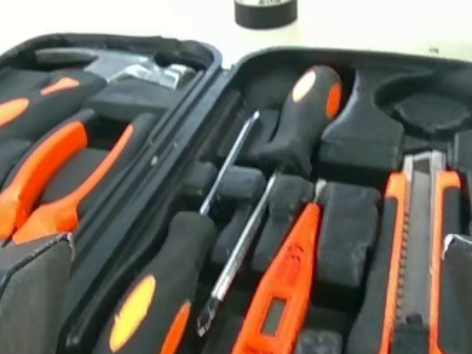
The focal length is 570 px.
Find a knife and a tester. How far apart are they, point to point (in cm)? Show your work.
Knife: pixel (412, 309), depth: about 18.4 cm
Tester: pixel (271, 323), depth: about 18.4 cm
Difference in the image plane: about 4.6 cm
Depth difference = 18.4 - 18.4 = 0.0 cm
Distance = sqrt(difference in the image plane^2 + depth difference^2) = sqrt(4.6^2 + 0.0^2) = 4.6 cm
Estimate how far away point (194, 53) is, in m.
0.33
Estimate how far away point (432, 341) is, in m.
0.17
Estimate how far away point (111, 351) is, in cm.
17.6
